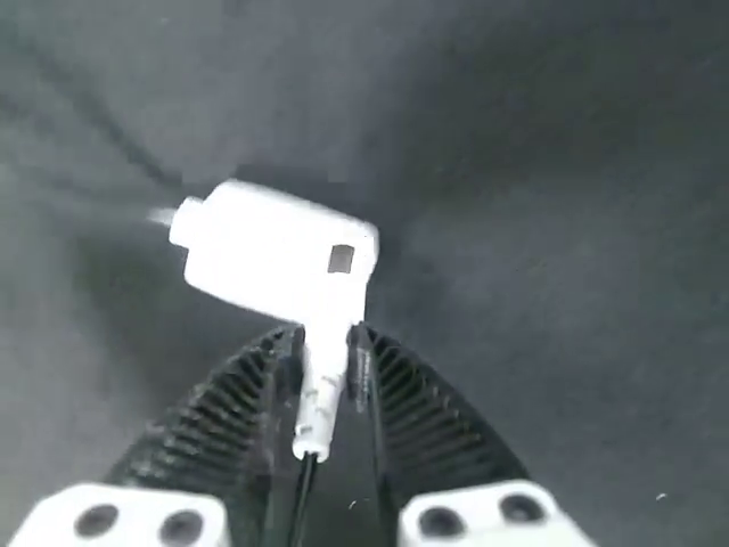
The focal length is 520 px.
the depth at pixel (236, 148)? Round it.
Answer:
15 cm
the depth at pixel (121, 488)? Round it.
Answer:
8 cm
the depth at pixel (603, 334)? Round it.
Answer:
17 cm
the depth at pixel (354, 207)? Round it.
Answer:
16 cm
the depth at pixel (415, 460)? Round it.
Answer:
9 cm
